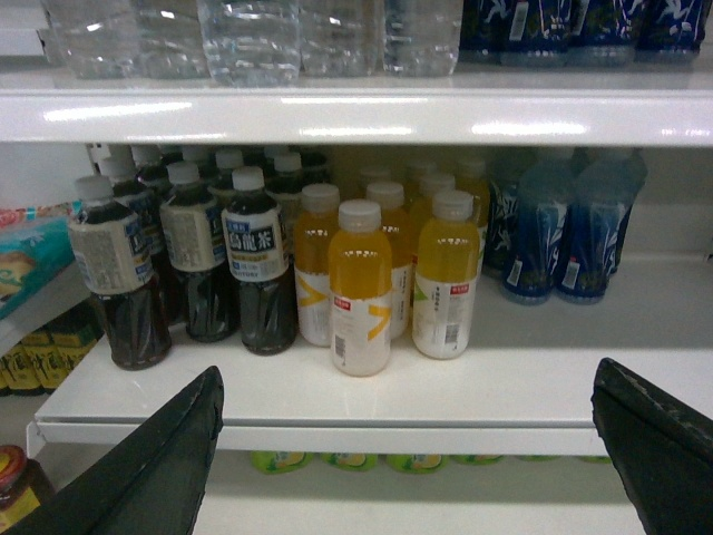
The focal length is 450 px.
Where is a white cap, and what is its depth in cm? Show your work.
Pixel: (360, 216)
Edges: (339, 216), (380, 216)
Apparent span = 380 - 339 = 41 px
Physical span: about 3.8 cm
Depth = focal length * physical span / apparent span = 450 * 3.8 / 41 = 41.7 cm
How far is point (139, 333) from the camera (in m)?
0.471
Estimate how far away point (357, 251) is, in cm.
41.5
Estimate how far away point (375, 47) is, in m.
0.356
